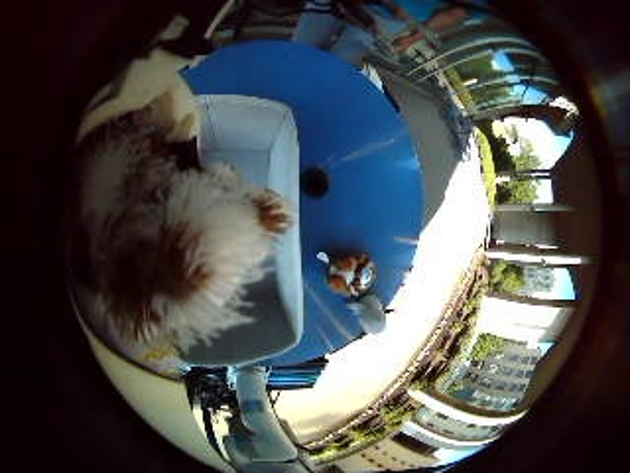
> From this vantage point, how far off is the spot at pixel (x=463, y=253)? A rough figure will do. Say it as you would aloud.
three hundred fifty-three centimetres
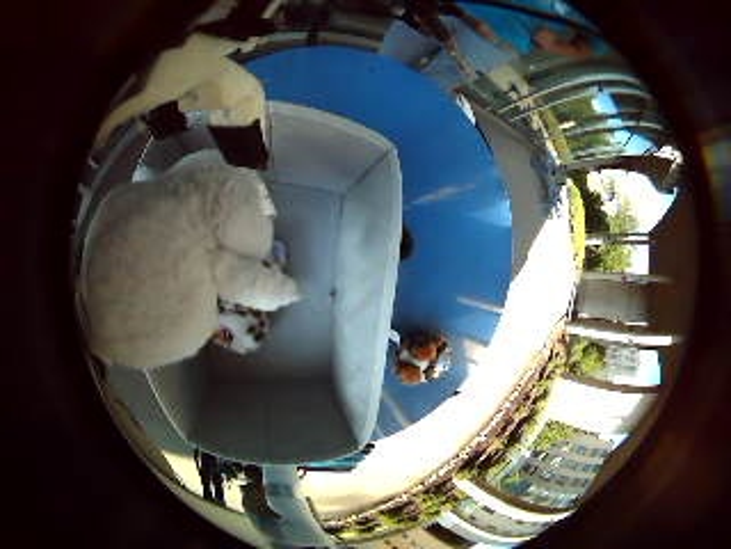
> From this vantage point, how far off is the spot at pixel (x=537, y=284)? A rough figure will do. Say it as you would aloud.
two hundred eighty-three centimetres
